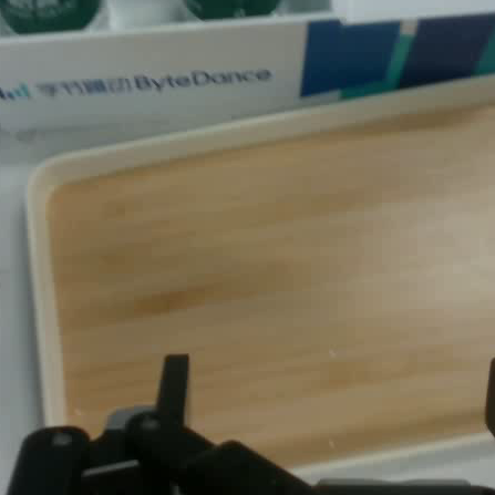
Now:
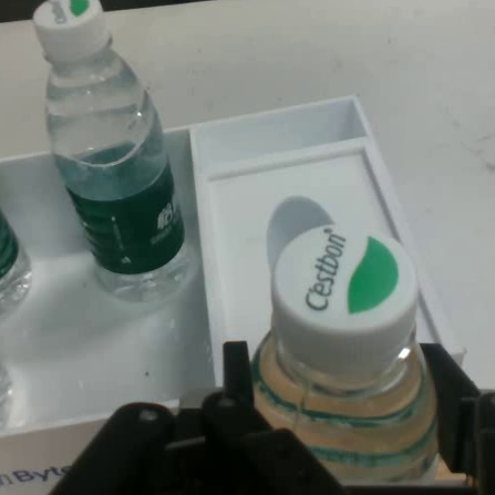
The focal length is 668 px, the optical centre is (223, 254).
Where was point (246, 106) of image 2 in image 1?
out of view
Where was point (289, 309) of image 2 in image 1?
out of view
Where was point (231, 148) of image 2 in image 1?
out of view
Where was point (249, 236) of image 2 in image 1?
out of view
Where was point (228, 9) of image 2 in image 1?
out of view
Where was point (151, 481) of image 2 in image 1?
out of view
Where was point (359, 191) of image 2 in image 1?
out of view
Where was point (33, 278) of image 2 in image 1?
out of view
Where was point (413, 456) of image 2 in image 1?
out of view
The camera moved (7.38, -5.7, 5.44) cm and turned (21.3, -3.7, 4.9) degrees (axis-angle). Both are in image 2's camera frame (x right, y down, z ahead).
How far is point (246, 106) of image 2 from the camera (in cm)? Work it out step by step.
Match in image 1: out of view, so can't triangulate
Estimated depth ≈ 54.7 cm
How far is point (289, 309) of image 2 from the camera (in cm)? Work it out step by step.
Match in image 1: out of view, so can't triangulate
Estimated depth ≈ 13.9 cm
